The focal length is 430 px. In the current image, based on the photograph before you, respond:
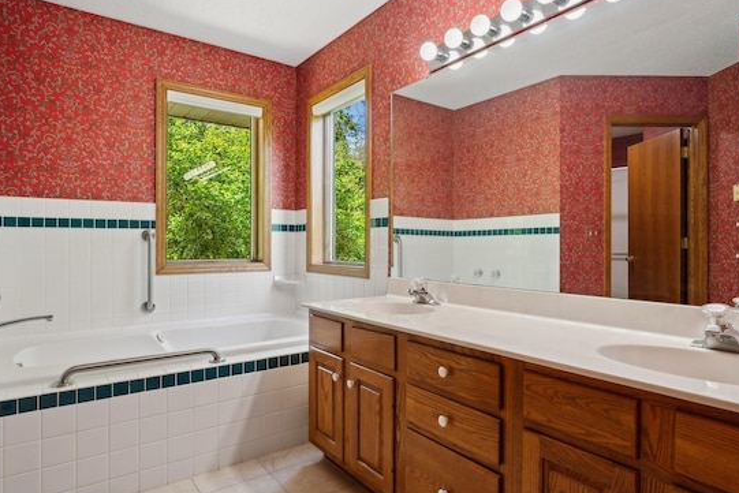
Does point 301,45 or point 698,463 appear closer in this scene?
point 698,463

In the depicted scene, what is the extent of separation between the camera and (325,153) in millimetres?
3364

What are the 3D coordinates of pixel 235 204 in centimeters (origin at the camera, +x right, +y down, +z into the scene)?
(-107, -34, 343)

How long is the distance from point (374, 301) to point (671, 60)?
1.57 metres

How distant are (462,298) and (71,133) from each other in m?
2.54

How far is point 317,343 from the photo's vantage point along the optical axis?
2.14 m

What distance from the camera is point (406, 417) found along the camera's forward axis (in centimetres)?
161

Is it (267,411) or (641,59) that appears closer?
(641,59)

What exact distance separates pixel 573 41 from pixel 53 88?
9.35 feet

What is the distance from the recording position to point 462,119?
2136mm

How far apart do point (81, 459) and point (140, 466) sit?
24 centimetres

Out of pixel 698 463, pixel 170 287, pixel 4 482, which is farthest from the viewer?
pixel 170 287

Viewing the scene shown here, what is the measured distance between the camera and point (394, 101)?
251 centimetres

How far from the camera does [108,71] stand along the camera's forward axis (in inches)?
109

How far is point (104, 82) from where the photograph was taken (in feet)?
9.03

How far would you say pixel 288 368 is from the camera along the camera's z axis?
2.37m

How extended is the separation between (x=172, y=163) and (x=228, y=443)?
2.02 metres

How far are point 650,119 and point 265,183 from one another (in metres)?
2.60

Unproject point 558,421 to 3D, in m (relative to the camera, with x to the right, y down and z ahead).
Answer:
(0.49, 0.46, 1.13)

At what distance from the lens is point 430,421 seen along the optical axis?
4.93 ft

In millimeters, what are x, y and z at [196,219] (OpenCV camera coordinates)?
(-1316, -206, 3255)

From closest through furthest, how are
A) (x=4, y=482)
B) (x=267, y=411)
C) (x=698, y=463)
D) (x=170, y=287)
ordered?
(x=698, y=463) → (x=4, y=482) → (x=267, y=411) → (x=170, y=287)

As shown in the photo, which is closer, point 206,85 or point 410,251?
point 410,251
